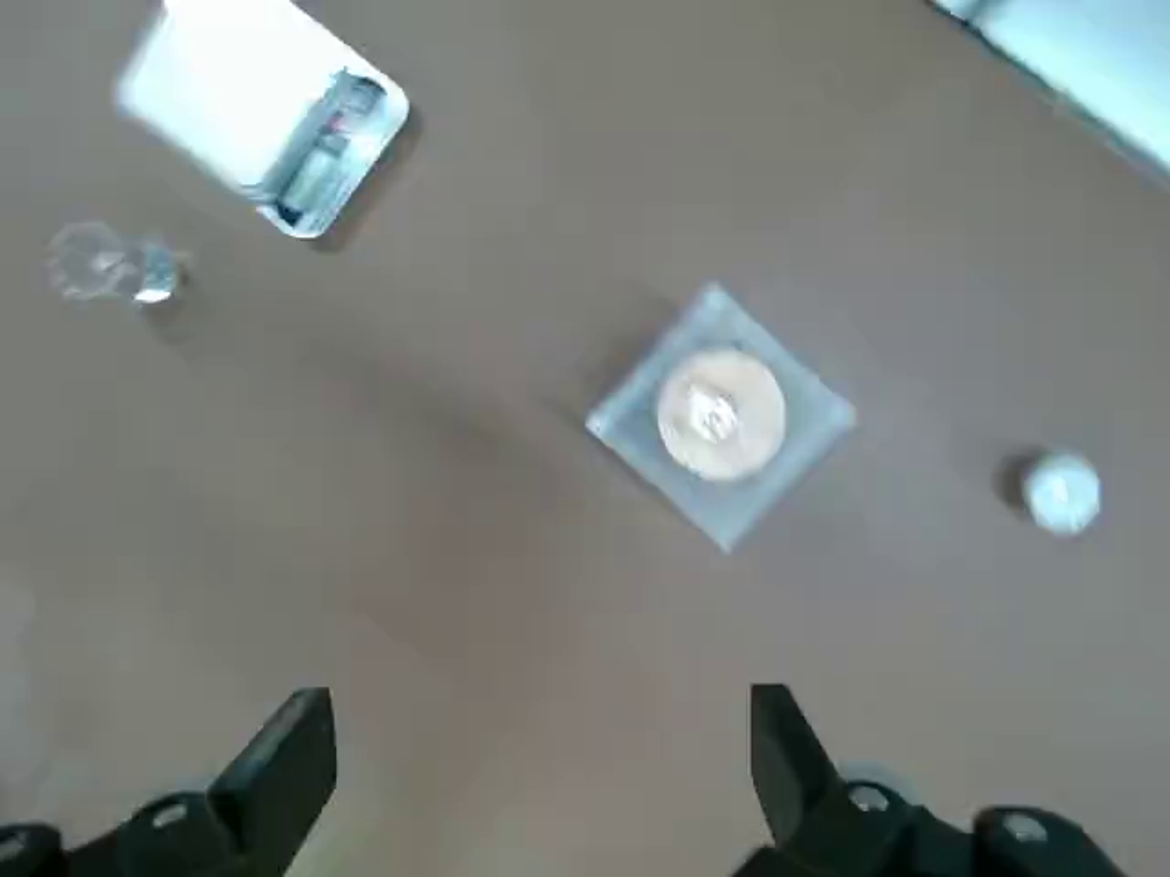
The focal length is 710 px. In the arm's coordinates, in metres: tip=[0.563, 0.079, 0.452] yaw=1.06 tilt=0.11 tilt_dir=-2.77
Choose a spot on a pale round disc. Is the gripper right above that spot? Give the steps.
Pale round disc: pixel (721, 402)
Going straight down, the gripper lands at: (623, 480)
Gap right in the image: about 0.069 m
Gap up in the image: about 0.064 m
Image right, in the arm's axes = (cos(yaw), sin(yaw)) = (cos(1.06), sin(1.06)) = (0.489, 0.872)
Image up, in the arm's axes = (-sin(yaw), cos(yaw)) = (-0.872, 0.489)
Move = gap right * image right + gap up * image up = 0.069 * (0.489, 0.872) + 0.064 * (-0.872, 0.489) = (-0.022, 0.091) m
New position = tip + move = (0.563, 0.079) + (-0.022, 0.091) = (0.541, 0.170) m
Length of the move = sqrt((-0.022)^2 + 0.091^2) = 0.094 m
Lined up (within 0.02 m)? 0.094 >= 0.02, so no
